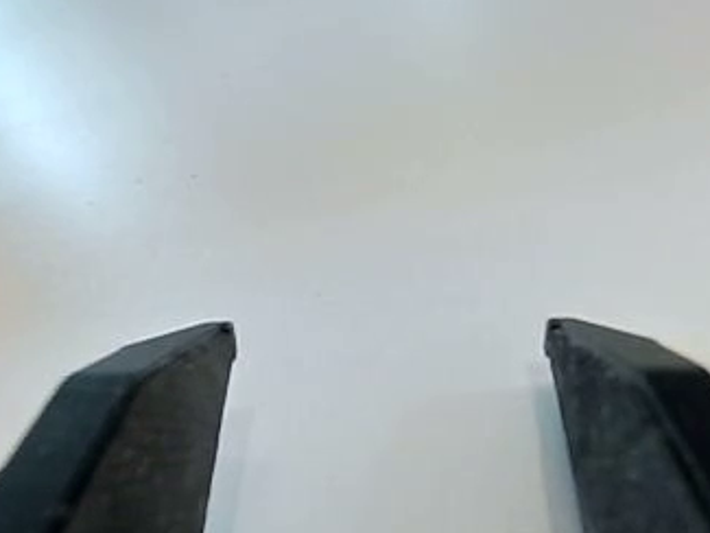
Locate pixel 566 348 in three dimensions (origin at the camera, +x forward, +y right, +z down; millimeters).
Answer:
(94, 31, 12)

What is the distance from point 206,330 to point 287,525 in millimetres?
32

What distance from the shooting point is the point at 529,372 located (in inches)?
4.14

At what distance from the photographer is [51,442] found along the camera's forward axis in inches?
2.66

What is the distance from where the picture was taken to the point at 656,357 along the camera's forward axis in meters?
0.078

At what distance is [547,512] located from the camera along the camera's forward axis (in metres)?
0.089

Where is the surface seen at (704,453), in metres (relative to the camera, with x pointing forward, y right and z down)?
(0.059, 0.033, 0.018)

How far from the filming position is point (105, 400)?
0.072 meters

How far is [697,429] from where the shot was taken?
0.062 metres

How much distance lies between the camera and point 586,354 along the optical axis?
0.285 ft

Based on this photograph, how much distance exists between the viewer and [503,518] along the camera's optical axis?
9.0 cm

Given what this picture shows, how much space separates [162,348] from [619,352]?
5.9 centimetres

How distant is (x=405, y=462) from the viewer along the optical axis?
101mm

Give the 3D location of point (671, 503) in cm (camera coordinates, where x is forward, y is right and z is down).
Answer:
(6.0, 3.0, 2.3)
